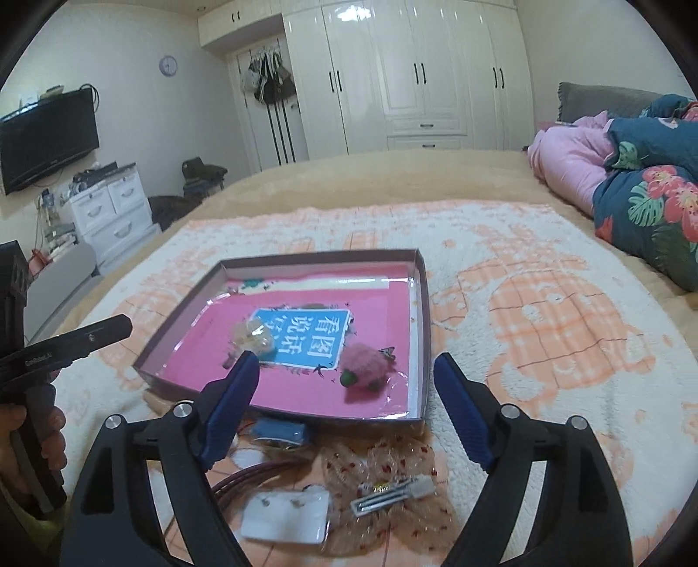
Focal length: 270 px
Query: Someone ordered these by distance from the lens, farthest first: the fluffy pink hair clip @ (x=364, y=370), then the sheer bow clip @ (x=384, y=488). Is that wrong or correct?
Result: Correct.
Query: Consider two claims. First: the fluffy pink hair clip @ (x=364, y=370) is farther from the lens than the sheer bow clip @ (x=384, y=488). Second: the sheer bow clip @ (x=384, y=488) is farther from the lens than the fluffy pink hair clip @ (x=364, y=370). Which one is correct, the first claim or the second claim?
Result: The first claim.
